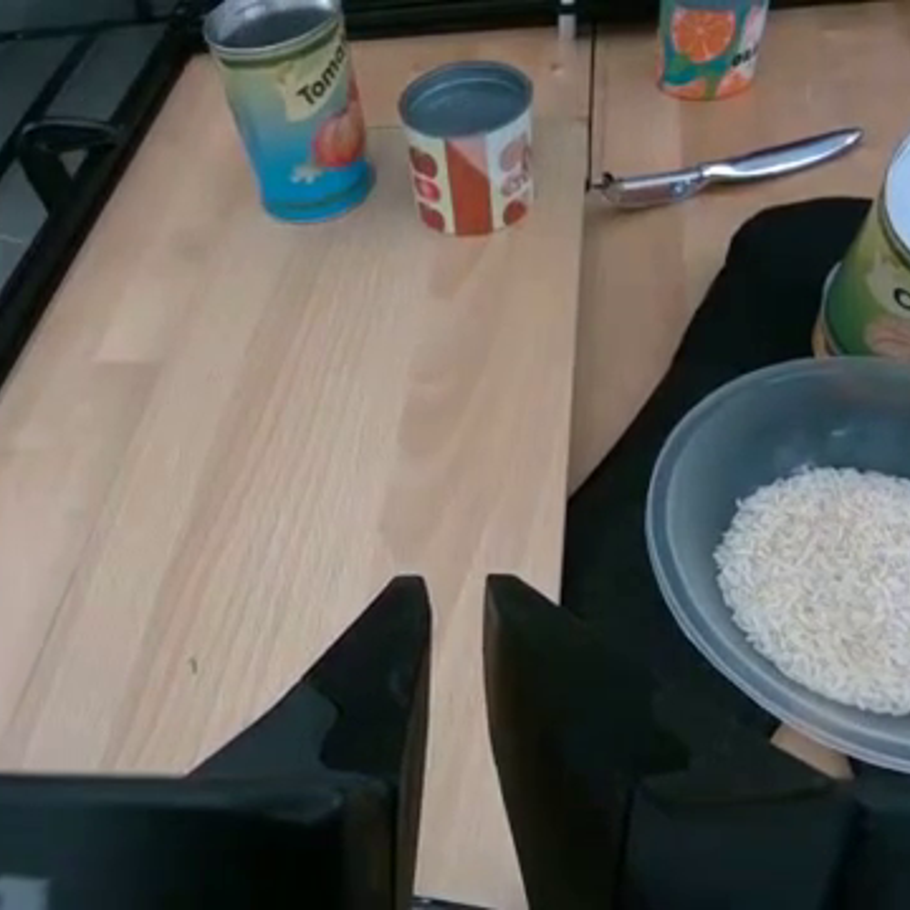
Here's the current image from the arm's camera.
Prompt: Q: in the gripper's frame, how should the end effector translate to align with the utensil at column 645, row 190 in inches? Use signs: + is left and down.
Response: [-6, -2]

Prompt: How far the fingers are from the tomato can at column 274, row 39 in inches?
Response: 15

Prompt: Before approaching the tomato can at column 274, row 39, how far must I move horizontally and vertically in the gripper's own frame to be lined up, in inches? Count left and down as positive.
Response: [2, -5]

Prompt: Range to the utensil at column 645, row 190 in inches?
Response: 18

